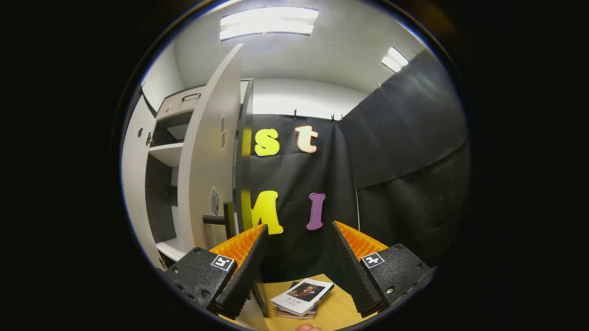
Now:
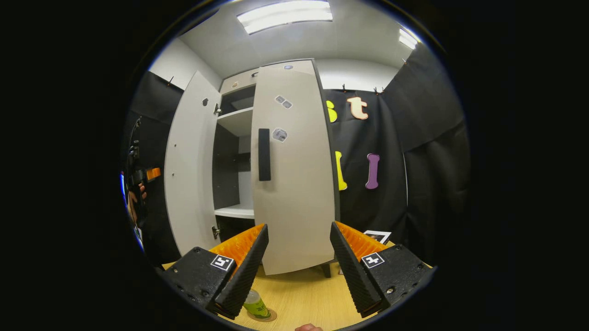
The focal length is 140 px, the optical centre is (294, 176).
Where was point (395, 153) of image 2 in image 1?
[345, 190]
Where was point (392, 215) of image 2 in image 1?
hidden
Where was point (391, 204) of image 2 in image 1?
hidden
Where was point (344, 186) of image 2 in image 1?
[279, 230]
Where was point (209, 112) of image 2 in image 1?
[142, 143]
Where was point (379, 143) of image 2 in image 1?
[327, 180]
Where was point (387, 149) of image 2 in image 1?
[336, 187]
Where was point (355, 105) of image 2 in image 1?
[303, 135]
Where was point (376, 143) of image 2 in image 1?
[323, 180]
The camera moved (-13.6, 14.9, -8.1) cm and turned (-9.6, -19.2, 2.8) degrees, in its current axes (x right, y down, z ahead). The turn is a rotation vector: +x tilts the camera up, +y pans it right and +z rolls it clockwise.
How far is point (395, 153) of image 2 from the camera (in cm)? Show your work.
In image 1: (345, 190)
Lens distortion: too large to triangulate
Depth ≈ 86.0 cm
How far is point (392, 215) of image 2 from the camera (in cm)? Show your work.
In image 1: hidden, so can't triangulate
Depth ≈ 86.2 cm
